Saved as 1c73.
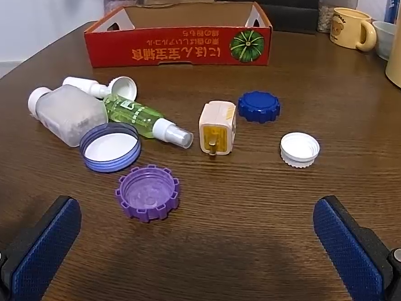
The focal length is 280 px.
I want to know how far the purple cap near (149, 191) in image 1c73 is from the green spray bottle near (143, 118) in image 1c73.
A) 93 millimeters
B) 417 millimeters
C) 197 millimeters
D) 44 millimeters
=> A
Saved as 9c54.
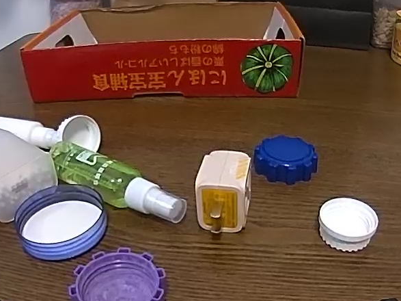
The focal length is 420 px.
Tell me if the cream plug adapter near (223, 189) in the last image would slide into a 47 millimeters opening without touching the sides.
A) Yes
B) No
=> A
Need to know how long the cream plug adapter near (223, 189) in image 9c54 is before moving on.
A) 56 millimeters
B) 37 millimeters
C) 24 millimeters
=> A
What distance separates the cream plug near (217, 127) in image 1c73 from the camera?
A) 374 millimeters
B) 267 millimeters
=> B
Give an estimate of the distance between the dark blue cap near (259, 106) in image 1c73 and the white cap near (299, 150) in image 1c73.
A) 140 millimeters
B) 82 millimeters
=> B
